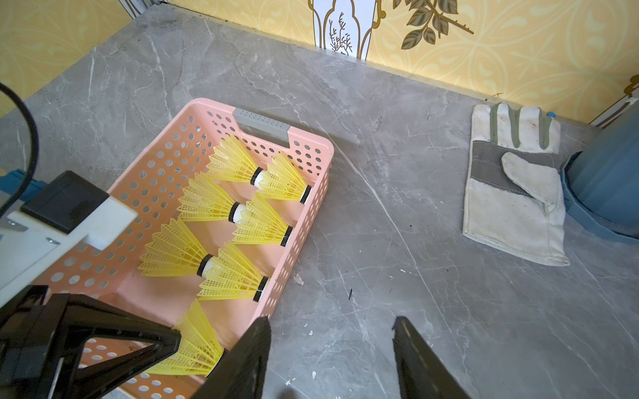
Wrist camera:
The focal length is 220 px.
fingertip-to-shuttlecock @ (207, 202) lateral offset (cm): 15.5 left
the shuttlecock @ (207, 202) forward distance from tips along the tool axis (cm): 19.2
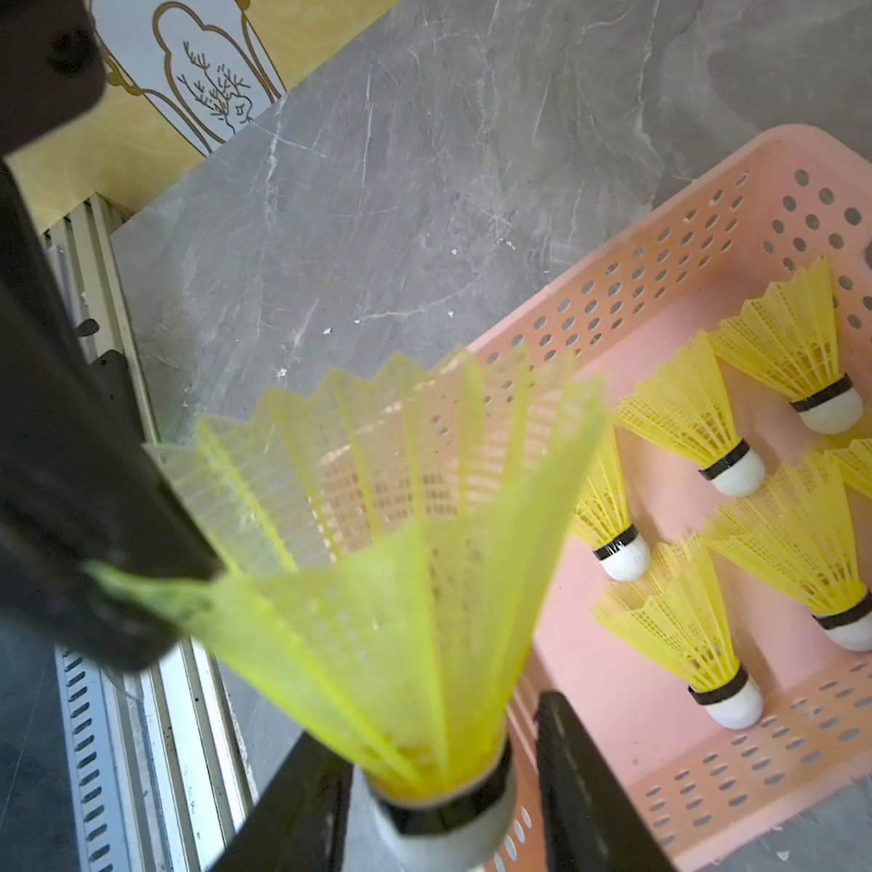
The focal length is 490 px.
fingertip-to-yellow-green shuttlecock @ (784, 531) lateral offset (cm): 15.7 right
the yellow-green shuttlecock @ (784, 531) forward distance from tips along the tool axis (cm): 12.1
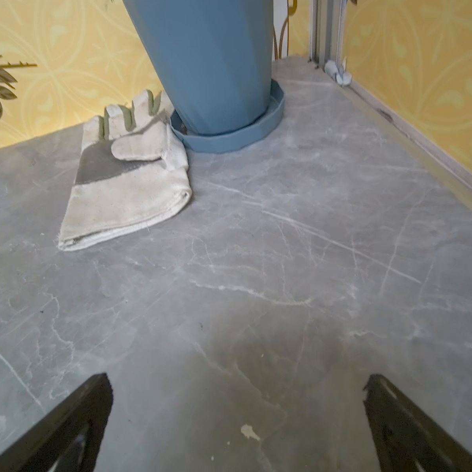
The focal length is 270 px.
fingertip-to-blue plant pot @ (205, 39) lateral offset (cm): 2.4 left
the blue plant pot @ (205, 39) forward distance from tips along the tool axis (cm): 20.4
